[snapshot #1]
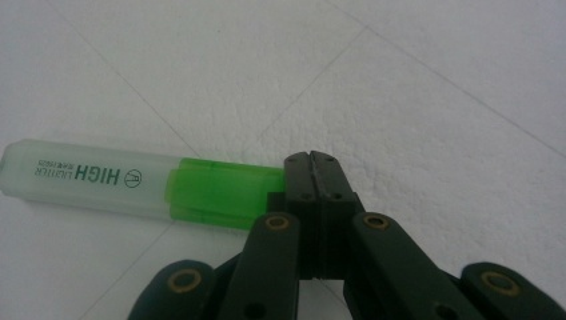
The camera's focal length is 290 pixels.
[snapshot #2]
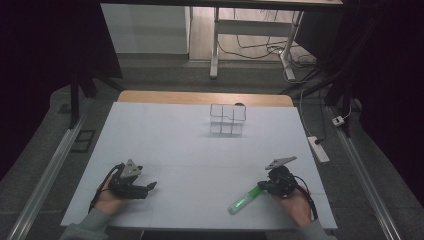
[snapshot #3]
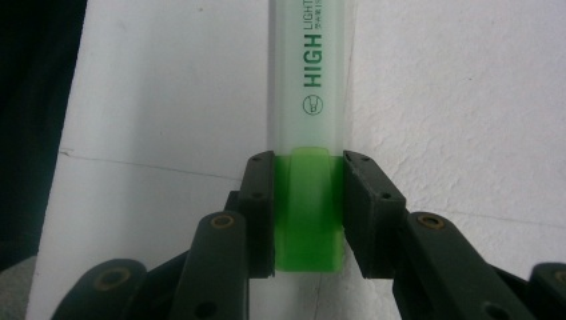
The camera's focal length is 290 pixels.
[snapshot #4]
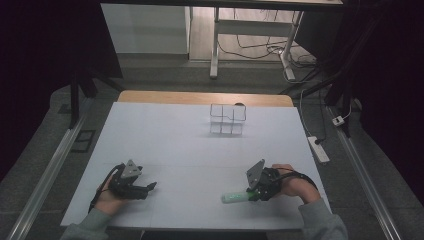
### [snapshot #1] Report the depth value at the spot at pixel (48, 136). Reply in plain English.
Roughly 13.6 centimetres.

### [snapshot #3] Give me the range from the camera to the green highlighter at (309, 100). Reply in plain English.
It's 8.7 centimetres away.

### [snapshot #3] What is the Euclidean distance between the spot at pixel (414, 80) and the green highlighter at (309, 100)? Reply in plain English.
Around 5.3 centimetres, point to point.

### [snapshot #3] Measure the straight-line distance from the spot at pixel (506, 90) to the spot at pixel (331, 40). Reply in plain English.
They're about 7.8 centimetres apart.

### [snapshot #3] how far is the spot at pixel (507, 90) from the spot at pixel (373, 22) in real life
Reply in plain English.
About 6.0 centimetres.

